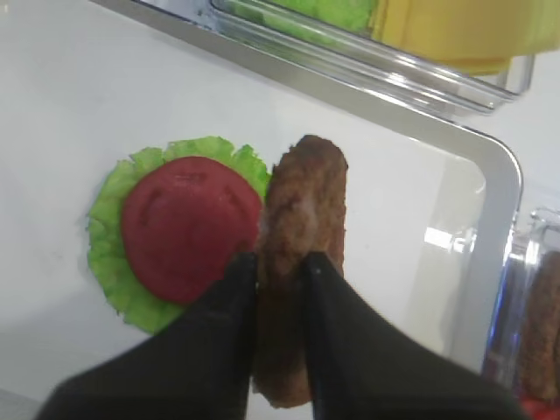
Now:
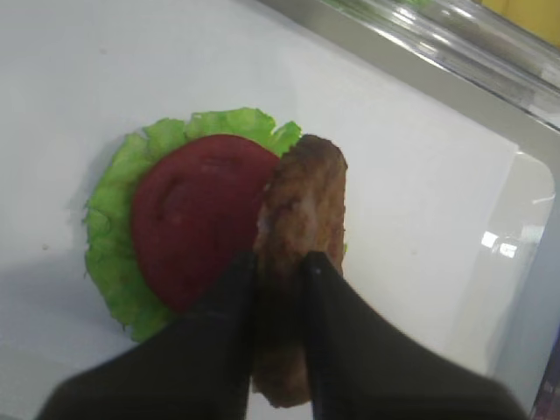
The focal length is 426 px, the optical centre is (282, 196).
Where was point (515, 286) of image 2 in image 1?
[460, 274]
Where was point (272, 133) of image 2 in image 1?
[232, 154]
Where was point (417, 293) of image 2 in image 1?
[371, 283]
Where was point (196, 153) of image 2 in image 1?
[171, 172]
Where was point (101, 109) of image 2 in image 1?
[101, 146]
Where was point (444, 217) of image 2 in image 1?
[389, 217]
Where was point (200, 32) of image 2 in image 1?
[176, 83]
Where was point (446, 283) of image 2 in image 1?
[396, 273]
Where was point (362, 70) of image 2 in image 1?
[308, 102]
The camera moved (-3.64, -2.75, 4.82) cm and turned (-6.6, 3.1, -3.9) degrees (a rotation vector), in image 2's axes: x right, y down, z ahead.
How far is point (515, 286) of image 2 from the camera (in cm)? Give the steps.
Same point in image 1: (460, 274)
Lens distortion: small
With the camera's turn undone = (460, 274) rotated by (6.6, -3.1, 3.9) degrees = (427, 234)
Disparity in x = 427 − 515 = -88 px
Pixels from centre = 427 − 282 = 145 px
Depth = (focal length × move right − pixels from centre × move ahead) ÷ disparity = (426 × (-3.64) − 145 × 4.82) ÷ (-88) = (-1550.64 − 698.9) ÷ (-88) = -2249.54 ÷ (-88) = 25.6 cm
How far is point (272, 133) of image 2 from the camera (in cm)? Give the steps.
Same point in image 1: (232, 154)
Lens distortion: small
With the camera's turn undone = (232, 154) rotated by (6.6, -3.1, 3.9) degrees = (212, 99)
Disparity in x = 212 − 272 = -60 px
Pixels from centre = 212 − 282 = -70 px
Depth = (focal length × move right − pixels from centre × move ahead) ÷ disparity = (426 × (-3.64) − (-70) × 4.82) ÷ (-60) = (-1550.64 − (-337.4)) ÷ (-60) = -1213.24 ÷ (-60) = 20.2 cm
